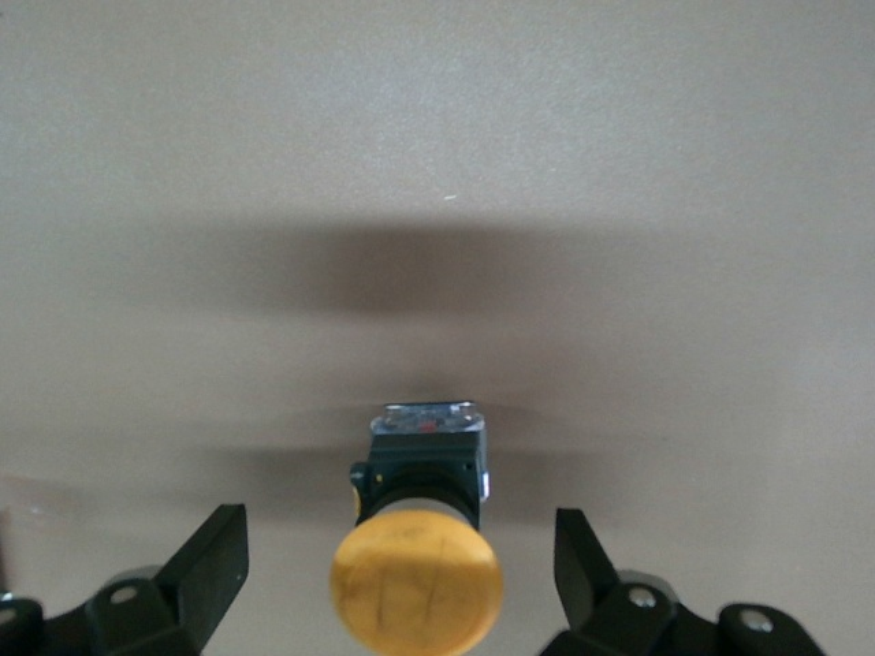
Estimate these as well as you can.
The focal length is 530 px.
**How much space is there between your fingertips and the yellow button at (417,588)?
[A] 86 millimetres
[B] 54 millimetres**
[B] 54 millimetres

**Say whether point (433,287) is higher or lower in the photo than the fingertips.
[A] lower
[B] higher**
[B] higher

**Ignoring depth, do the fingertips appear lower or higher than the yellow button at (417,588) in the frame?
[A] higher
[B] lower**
[A] higher

